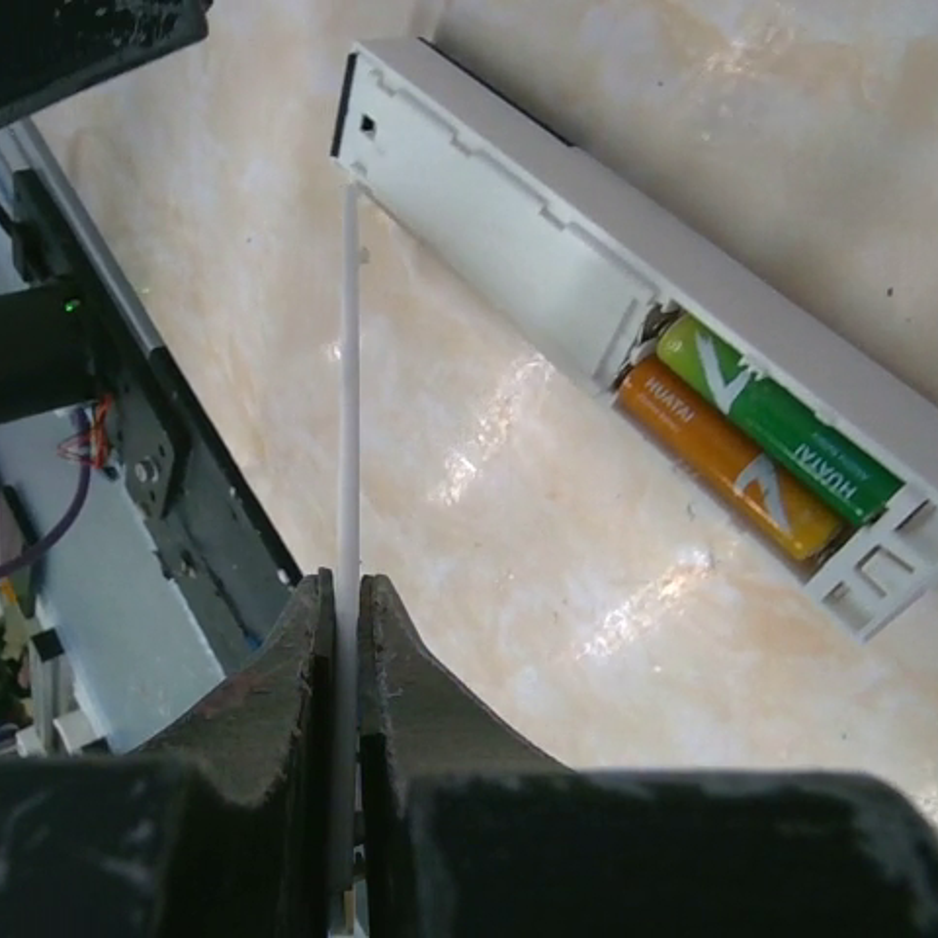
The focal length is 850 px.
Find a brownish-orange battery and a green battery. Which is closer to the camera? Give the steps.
Brownish-orange battery: pixel (657, 399), depth ≈ 14.9 cm
Green battery: pixel (825, 460), depth ≈ 12.6 cm
Comparison: 12.6 < 14.9
Closer: green battery
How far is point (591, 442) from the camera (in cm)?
19.3
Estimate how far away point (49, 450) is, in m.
0.616
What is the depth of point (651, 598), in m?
0.194
